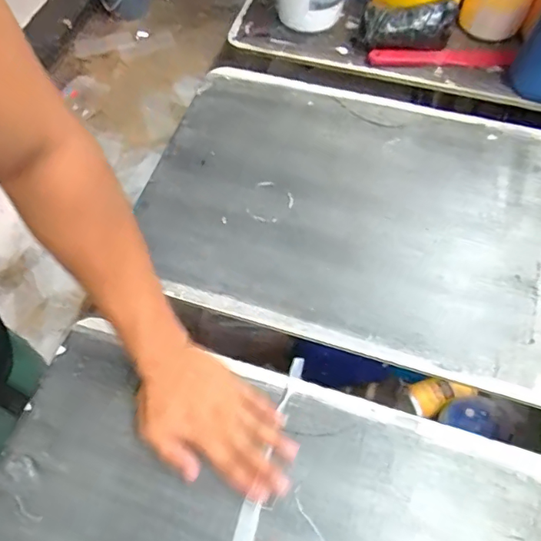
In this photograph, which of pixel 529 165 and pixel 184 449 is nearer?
pixel 184 449

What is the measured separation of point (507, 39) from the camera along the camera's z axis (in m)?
0.827

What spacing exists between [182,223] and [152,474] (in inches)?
12.41

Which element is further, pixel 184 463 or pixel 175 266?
pixel 175 266

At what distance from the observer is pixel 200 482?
0.460 metres

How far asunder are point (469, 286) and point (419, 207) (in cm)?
12.7

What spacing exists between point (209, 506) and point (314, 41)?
716mm

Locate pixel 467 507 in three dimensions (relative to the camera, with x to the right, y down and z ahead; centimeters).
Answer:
(18.9, 22.9, 46.1)

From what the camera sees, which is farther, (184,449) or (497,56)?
(497,56)

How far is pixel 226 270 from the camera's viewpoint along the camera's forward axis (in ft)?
1.954

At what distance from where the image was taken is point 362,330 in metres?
0.558

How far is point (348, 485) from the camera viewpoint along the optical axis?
467 millimetres

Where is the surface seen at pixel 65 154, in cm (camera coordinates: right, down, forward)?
(-15.3, -8.5, 35.9)

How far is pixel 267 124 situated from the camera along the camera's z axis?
2.363ft

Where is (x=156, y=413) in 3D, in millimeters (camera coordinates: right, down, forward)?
(-114, 144, 465)

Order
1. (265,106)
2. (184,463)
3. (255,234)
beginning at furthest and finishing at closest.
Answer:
(265,106) > (255,234) > (184,463)

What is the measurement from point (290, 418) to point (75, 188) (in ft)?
1.004

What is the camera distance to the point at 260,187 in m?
0.673

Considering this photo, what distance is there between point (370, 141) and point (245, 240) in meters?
0.238

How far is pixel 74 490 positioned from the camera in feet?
1.499

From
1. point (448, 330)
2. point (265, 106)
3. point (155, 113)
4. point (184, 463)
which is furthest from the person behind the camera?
point (155, 113)

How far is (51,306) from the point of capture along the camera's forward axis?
150.4 cm

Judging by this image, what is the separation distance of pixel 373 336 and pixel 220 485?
0.235 metres
